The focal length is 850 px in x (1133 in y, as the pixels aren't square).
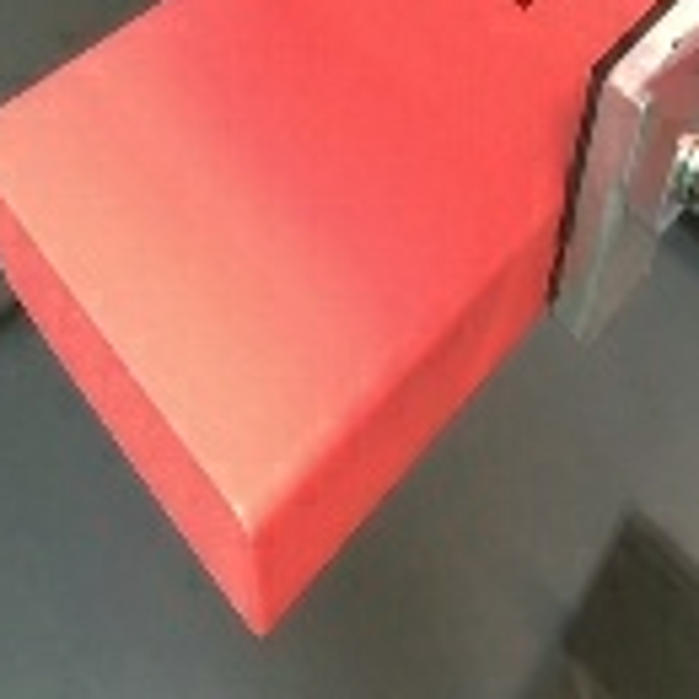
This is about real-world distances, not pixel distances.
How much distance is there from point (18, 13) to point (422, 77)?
22.7 cm

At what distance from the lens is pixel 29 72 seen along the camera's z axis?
1.022 feet

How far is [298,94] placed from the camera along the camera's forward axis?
0.129 meters

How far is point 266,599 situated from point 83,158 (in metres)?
0.053

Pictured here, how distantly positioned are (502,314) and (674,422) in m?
0.208

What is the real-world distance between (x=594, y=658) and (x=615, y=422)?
73 mm

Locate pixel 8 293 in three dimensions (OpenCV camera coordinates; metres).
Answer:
(-0.125, -0.016, 0.313)

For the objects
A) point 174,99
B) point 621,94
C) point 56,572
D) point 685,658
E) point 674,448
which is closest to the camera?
point 621,94

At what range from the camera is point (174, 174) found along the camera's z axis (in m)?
0.120

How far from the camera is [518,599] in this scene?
27.8 cm

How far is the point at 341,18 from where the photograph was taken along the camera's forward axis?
0.138 meters

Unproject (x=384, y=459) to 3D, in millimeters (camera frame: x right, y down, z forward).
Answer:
(5, 11, 115)

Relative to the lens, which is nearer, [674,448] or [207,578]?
[207,578]

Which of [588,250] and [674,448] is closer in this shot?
[588,250]

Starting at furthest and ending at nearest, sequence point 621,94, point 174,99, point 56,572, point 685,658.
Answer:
point 56,572 → point 685,658 → point 174,99 → point 621,94

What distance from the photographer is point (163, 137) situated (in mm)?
123

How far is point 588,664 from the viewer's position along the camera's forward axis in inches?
10.27

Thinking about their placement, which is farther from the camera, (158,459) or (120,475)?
(120,475)

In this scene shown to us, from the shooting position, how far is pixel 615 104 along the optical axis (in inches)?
4.20

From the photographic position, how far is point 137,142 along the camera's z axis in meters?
0.122

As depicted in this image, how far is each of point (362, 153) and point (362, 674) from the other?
0.571 feet

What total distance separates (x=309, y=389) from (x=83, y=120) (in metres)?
0.049

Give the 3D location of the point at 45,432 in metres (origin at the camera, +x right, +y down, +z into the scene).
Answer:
(-0.106, 0.022, 0.301)
